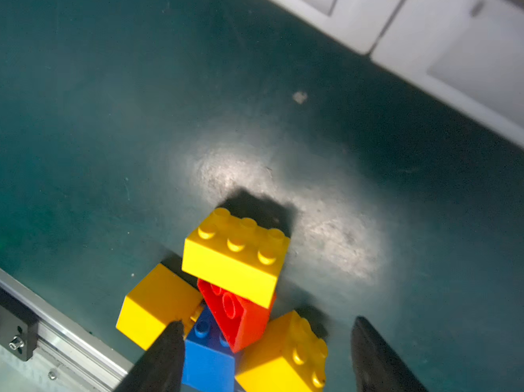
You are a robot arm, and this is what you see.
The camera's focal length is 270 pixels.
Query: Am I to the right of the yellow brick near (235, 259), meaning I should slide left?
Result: Yes
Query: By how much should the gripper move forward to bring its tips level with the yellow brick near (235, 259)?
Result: 1.4in
